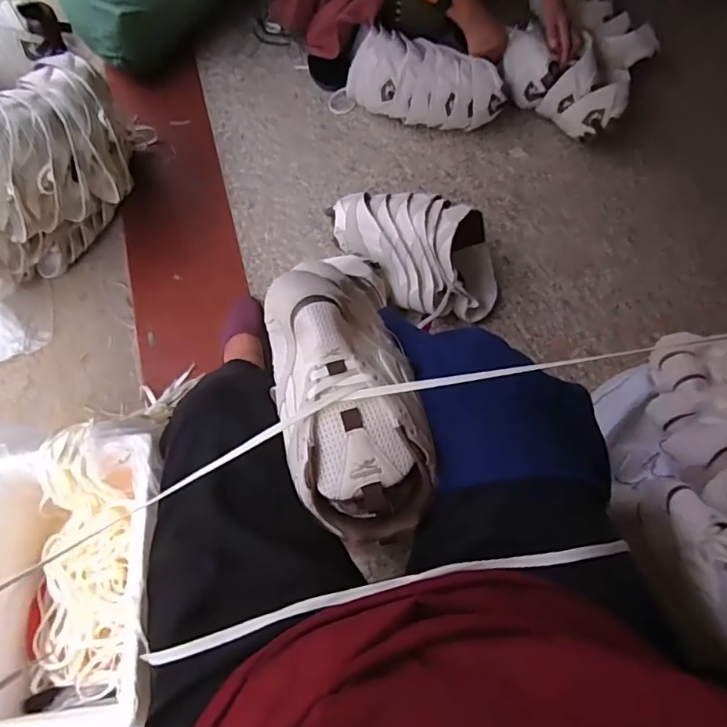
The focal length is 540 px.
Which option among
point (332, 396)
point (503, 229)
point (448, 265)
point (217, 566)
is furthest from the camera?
point (503, 229)

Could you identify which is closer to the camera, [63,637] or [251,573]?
[251,573]

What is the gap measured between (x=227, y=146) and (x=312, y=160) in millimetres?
188

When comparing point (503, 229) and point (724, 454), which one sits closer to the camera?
point (724, 454)

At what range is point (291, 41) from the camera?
131.3cm

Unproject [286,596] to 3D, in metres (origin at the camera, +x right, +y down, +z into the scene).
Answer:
(-0.059, 0.178, 0.412)

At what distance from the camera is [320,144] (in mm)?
1165

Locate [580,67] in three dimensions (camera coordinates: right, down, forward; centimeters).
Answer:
(44.0, -60.1, 109.5)

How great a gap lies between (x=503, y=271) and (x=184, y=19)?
872mm

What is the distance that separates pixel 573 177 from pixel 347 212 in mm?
531

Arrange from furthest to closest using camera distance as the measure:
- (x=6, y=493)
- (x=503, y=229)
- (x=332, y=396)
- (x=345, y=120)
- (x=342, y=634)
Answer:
(x=345, y=120) → (x=503, y=229) → (x=6, y=493) → (x=332, y=396) → (x=342, y=634)

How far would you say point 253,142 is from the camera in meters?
1.168

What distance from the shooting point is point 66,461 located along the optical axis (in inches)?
27.82

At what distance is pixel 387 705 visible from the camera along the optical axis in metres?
0.281

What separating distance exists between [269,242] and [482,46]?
24.31 inches

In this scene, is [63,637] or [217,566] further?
[63,637]

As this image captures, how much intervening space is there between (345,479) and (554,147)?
3.391ft

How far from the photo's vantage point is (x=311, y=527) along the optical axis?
44.9 centimetres

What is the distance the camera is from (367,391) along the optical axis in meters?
0.450

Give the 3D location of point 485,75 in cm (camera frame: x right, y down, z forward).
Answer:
(24.8, -58.6, 109.8)

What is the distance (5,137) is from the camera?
79.0cm

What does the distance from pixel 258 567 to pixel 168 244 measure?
81.6 centimetres

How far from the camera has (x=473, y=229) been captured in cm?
95.8
